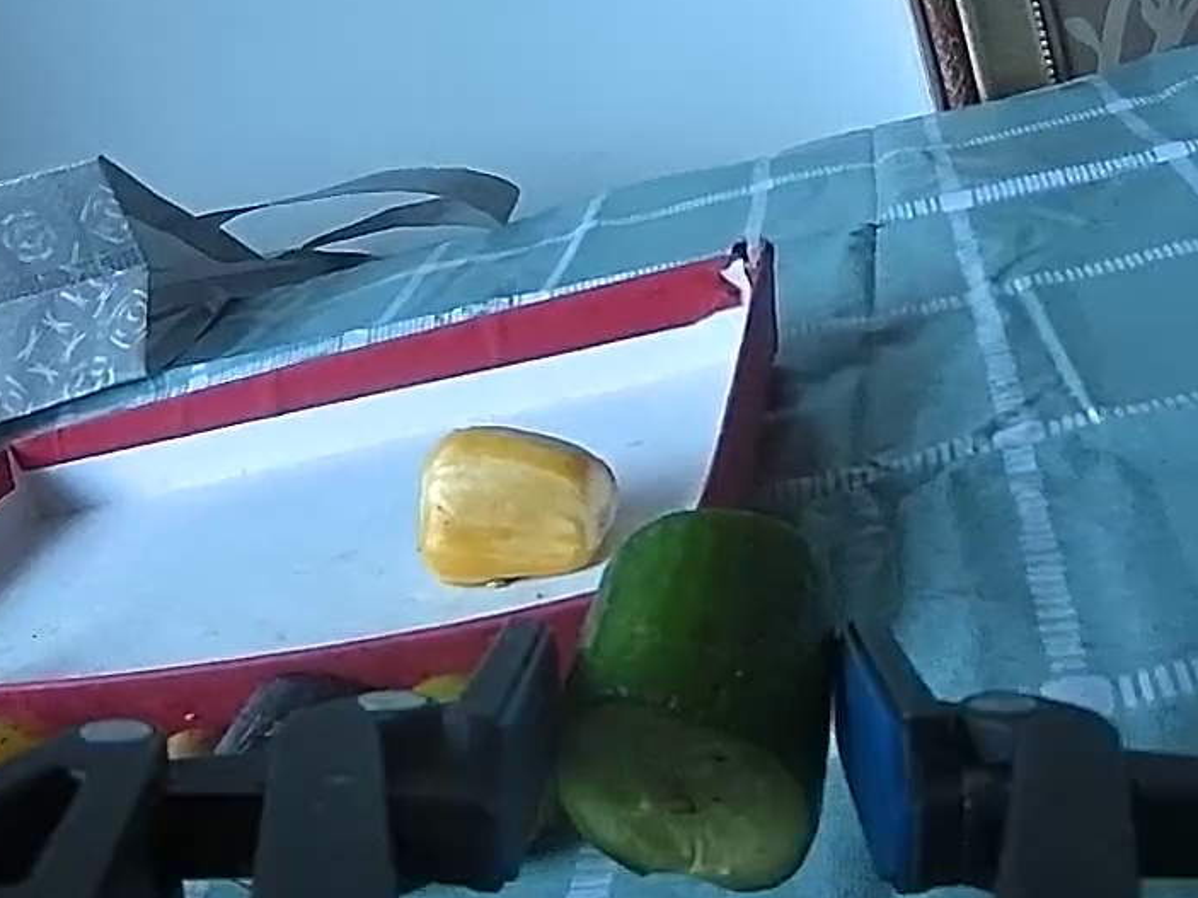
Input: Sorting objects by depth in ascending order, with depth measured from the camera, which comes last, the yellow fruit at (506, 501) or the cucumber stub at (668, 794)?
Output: the yellow fruit
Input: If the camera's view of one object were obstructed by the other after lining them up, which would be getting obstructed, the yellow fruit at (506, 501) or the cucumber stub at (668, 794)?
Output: the yellow fruit
